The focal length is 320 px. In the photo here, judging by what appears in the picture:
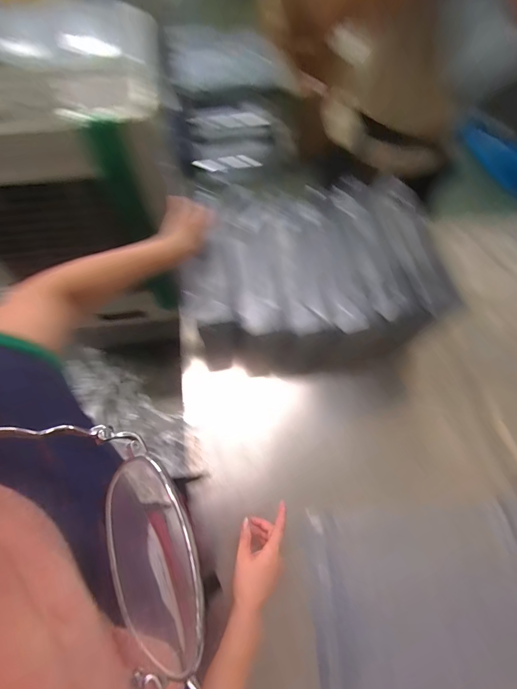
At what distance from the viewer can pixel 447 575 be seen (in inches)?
28.79

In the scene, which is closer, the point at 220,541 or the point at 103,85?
the point at 103,85

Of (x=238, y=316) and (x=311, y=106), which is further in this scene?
(x=311, y=106)

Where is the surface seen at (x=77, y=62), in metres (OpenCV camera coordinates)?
(-0.318, -0.496, 0.568)

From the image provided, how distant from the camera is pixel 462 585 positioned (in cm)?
71.0

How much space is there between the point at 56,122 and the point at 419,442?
1.102 metres

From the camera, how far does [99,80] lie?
0.558m

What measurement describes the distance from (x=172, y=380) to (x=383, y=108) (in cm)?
122.3

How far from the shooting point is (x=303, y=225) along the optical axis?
0.686 metres

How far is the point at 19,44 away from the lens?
577 mm

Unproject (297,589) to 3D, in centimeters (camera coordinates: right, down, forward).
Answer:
(7.1, 44.7, 58.9)

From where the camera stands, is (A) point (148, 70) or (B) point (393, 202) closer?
(A) point (148, 70)

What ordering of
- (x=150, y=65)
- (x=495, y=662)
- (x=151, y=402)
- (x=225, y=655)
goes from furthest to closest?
(x=151, y=402) → (x=495, y=662) → (x=150, y=65) → (x=225, y=655)

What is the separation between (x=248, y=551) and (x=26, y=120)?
789 millimetres

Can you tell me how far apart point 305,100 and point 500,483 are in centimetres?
173.3

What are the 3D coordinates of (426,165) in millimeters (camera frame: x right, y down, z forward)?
(419, -446, 805)

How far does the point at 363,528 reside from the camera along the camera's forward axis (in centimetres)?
61.8

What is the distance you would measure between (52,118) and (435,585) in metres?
1.210

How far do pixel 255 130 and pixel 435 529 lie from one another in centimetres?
187.3

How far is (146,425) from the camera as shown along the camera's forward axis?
142.2 centimetres

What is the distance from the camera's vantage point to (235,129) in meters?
1.654

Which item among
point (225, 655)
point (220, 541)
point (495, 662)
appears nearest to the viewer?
point (225, 655)

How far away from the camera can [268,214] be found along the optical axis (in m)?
0.702
